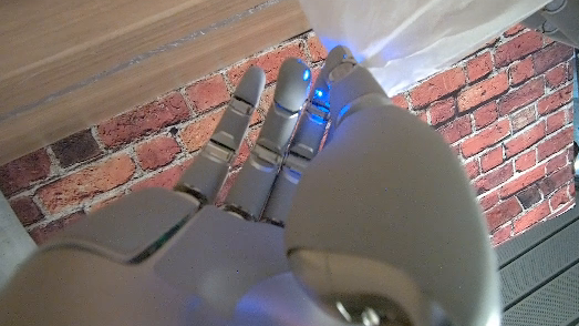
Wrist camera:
Depth-wise, point <30, 94> or point <123, 122>: which comes first?
1: point <30, 94>
2: point <123, 122>
1: point <30, 94>
How far is point <135, 0> from point <30, 94>?
1: 175 mm
2: 799 mm
3: 291 mm
4: 482 mm
1: 175 mm
Need to know the nearer one: point <135, 0> or point <498, 203>.
1: point <498, 203>
2: point <135, 0>
2: point <135, 0>
Relative to point <122, 20>, how far back does point <131, 84> sit?
1: 174 mm
2: 352 mm
1: 174 mm
